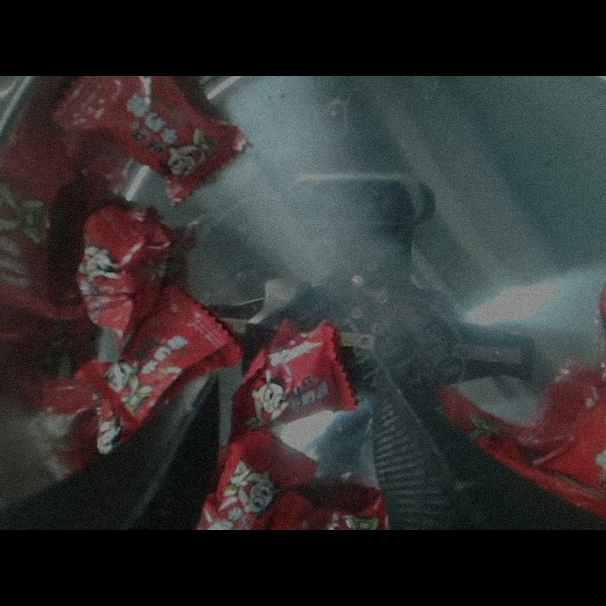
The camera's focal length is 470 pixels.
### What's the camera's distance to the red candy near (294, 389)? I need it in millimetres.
approx. 129 mm

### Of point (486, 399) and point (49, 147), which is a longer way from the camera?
point (486, 399)

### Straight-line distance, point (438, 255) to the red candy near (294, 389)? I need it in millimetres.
approx. 56 mm

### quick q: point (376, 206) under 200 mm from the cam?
yep

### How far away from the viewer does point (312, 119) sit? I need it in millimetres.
approx. 131 mm

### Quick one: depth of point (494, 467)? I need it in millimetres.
approx. 77 mm

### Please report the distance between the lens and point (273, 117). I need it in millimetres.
approx. 132 mm

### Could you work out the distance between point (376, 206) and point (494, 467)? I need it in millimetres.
approx. 77 mm

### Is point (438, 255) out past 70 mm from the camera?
yep

